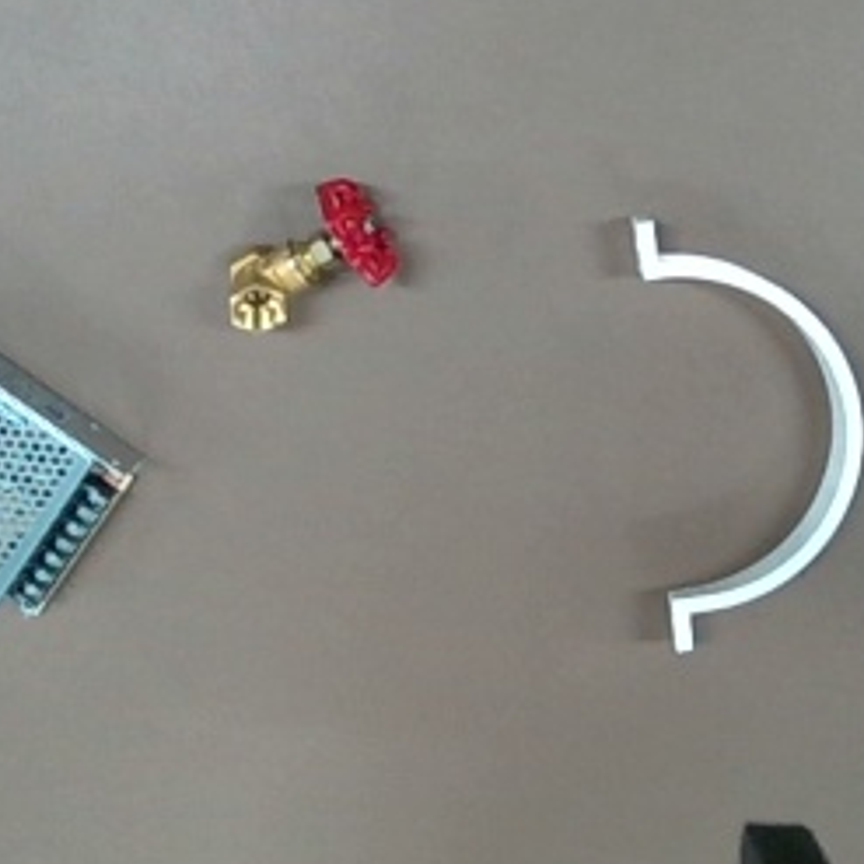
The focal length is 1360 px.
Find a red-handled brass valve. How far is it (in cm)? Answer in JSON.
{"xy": [267, 274], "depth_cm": 59.6}
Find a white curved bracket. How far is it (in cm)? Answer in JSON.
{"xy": [844, 459], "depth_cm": 60.4}
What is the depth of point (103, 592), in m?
0.657
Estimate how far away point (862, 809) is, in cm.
65.7
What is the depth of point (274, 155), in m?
0.617
